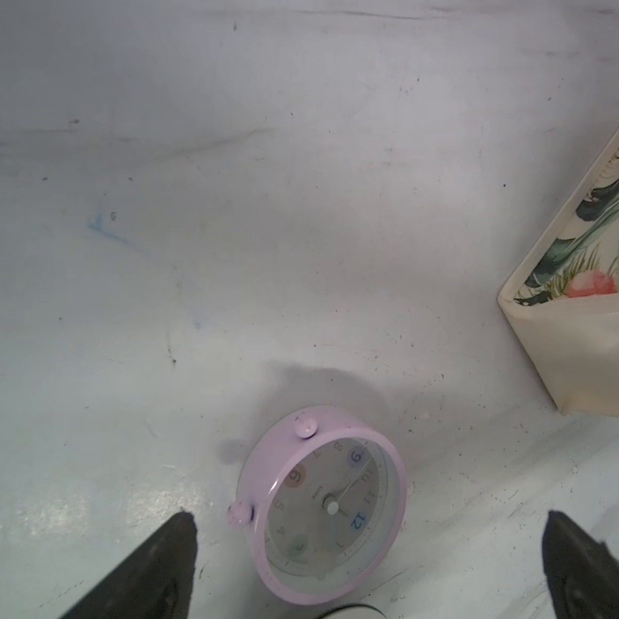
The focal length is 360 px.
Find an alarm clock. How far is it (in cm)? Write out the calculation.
Pixel: (318, 506)
Edges: (246, 460), (386, 552)
Span in the image = √((386 - 246)² + (552 - 460)²) = 168 px
Actual span ≈ 8.8 cm
Distance = focal length × actual span / span in the image = 360 × 8.8 / 168 = 18.9 cm
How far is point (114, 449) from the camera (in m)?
0.16
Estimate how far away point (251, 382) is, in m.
0.18
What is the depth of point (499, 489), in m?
0.30
